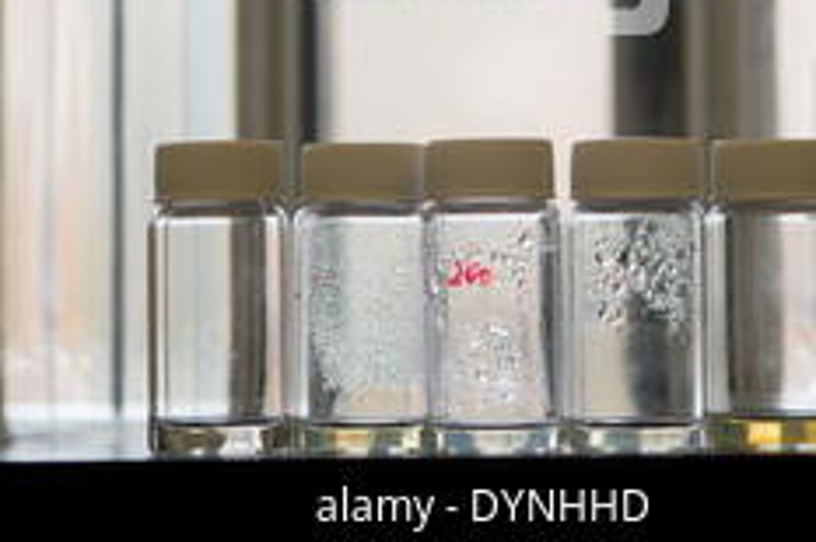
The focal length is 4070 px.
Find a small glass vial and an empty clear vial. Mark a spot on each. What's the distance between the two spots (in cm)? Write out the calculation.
Small glass vial: pixel (218, 298), depth ≈ 83.2 cm
Empty clear vial: pixel (492, 295), depth ≈ 82.1 cm
Offset across the image ≈ 5.6 cm
Depth offset = 83.2 - 82.1 = 1.1 cm
Distance = sqrt(offset across the image^2 + depth offset^2) = sqrt(5.6^2 + 1.1^2) = 5.7 cm
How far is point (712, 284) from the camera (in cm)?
83.2
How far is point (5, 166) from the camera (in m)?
0.972
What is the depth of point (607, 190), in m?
0.823
